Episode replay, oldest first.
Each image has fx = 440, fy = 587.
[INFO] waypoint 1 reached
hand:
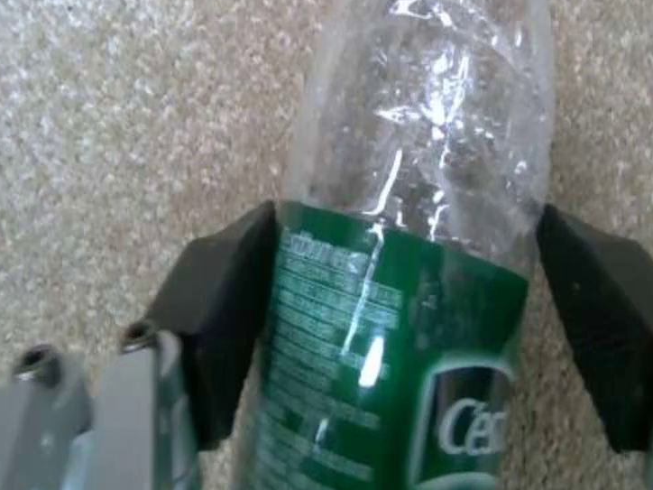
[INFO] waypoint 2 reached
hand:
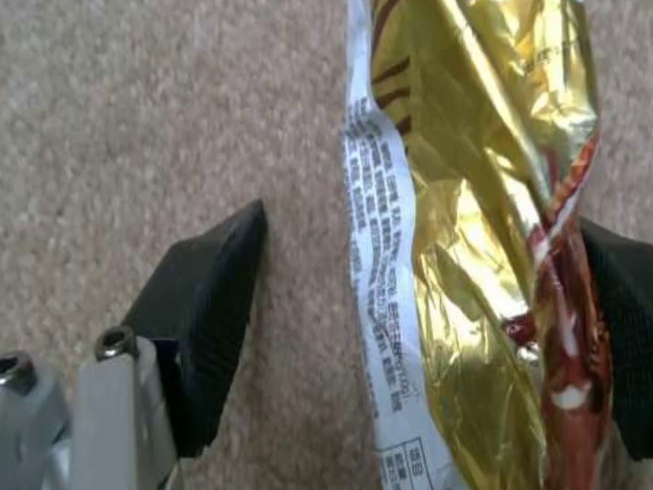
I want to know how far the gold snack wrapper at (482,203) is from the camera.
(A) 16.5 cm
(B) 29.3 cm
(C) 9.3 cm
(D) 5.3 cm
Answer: (C) 9.3 cm
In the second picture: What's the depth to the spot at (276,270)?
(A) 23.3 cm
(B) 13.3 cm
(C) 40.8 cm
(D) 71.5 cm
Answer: (B) 13.3 cm
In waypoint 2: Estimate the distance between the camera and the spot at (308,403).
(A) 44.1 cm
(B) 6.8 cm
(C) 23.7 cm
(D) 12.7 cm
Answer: (D) 12.7 cm
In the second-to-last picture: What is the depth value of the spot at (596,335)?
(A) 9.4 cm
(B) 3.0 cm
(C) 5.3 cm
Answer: (A) 9.4 cm
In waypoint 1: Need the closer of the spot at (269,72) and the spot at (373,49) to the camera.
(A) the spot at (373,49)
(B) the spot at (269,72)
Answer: (A) the spot at (373,49)
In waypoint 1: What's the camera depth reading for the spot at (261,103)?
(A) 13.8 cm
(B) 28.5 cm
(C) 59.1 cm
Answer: (A) 13.8 cm
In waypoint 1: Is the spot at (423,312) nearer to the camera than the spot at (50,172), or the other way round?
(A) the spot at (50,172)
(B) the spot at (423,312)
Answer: (B) the spot at (423,312)
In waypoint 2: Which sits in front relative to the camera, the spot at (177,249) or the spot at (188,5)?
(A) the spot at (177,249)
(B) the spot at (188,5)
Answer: (A) the spot at (177,249)
